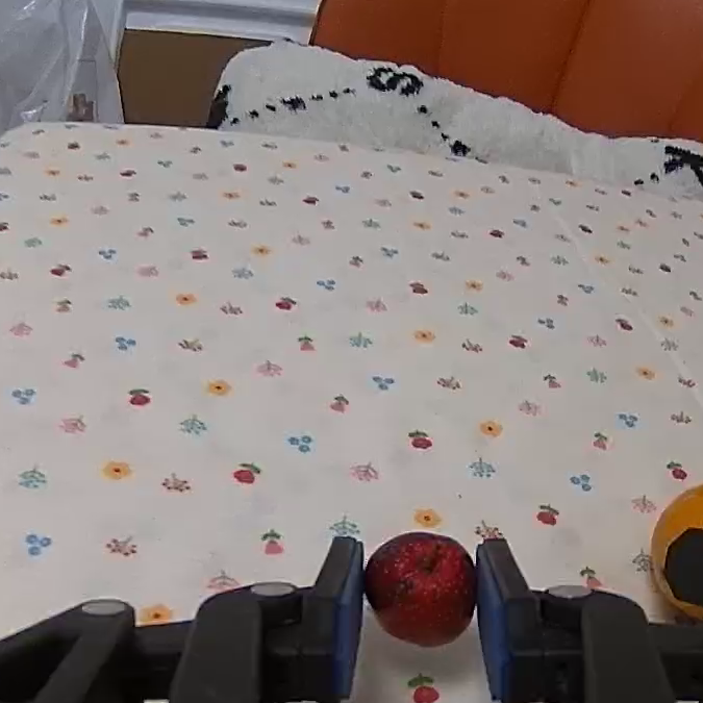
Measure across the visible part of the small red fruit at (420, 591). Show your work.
Actual span ≈ 2.3 cm
Endpoints: (420, 531), (420, 646)
Span in pixels = 646 − 531 = 115 px
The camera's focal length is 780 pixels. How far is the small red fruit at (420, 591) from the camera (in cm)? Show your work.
Depth = focal length × actual span / span in pixels = 780 × 2.3 / 115 = 15.6 cm
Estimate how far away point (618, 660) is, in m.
0.08
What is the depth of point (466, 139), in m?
0.65
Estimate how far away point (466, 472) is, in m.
0.23
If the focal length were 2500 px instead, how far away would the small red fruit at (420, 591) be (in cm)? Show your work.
Depth = focal length × actual span / span in pixels = 2500 × 2.3 / 115 = 50.0 cm
